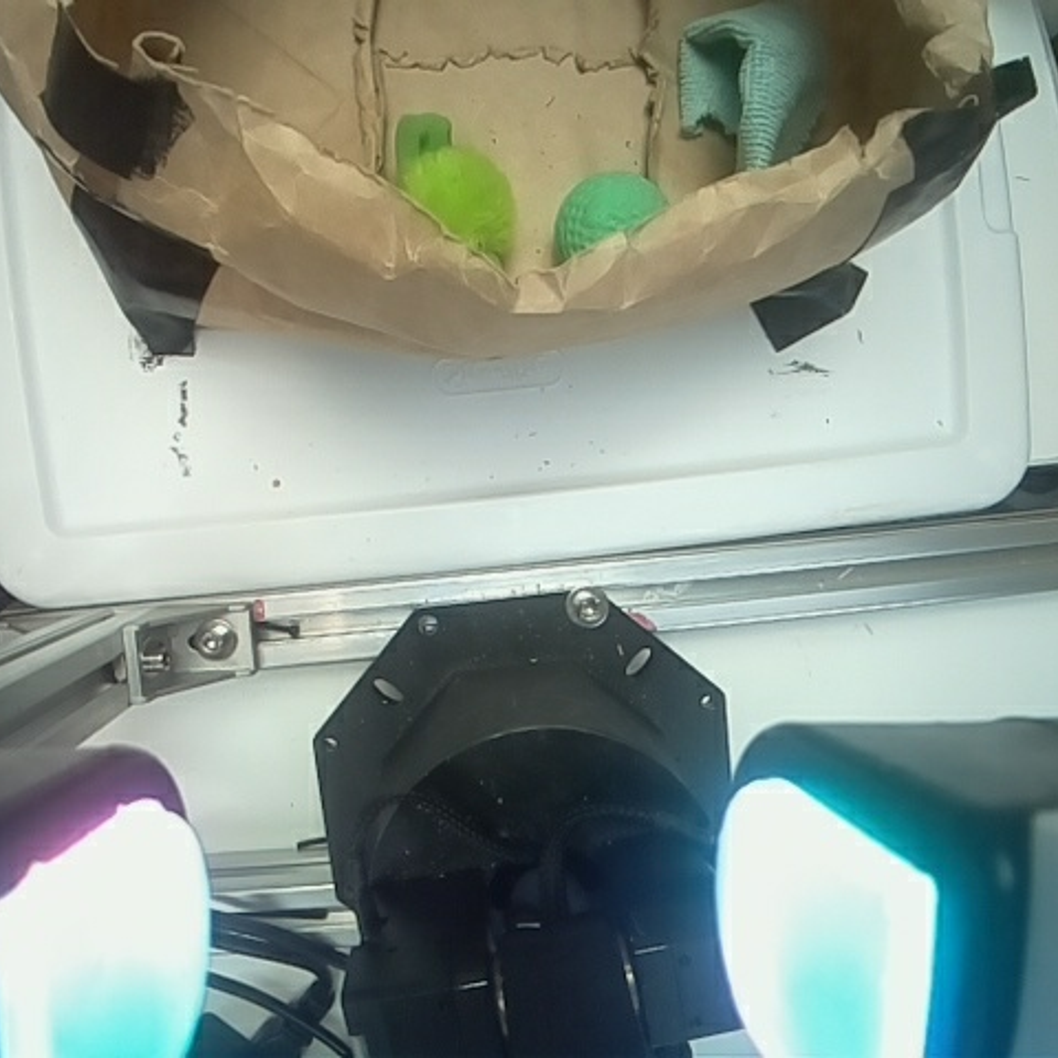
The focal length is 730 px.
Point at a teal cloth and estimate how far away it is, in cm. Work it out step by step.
Pixel: (748, 60)
Endpoints: (679, 84), (825, 84)
Apparent size = 825 - 679 = 146 px
True size ~ 5.0 cm
Depth = focal length * true size / apparent size = 730 * 5.0 / 146 = 25.0 cm
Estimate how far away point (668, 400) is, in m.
0.28
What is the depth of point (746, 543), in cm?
27.9
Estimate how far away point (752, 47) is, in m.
0.23
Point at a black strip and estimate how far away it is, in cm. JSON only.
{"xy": [122, 122], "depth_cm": 15.0}
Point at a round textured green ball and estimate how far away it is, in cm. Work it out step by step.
Pixel: (611, 203)
Endpoints: (557, 227), (654, 185)
Apparent size = sqrt((654 - 557)**2 + (227 - 185)**2) = 106 px
True size ~ 3.6 cm
Depth = focal length * true size / apparent size = 730 * 3.6 / 106 = 24.8 cm
